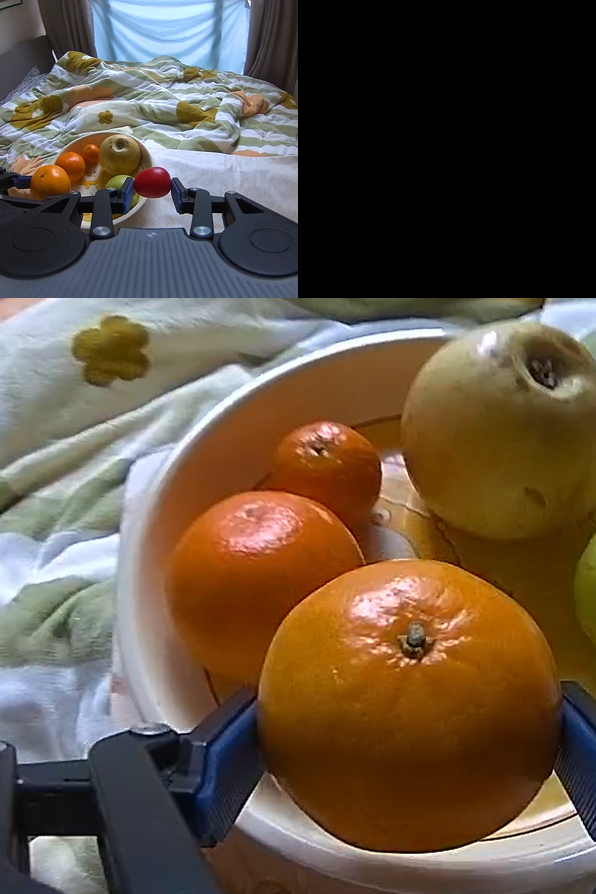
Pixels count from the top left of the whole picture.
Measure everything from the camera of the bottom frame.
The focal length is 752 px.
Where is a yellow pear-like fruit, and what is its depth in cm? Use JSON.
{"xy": [504, 429], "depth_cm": 21.1}
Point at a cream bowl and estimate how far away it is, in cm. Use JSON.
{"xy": [148, 520], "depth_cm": 22.0}
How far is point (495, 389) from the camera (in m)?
0.211
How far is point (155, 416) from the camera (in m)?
0.559
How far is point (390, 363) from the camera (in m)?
0.274
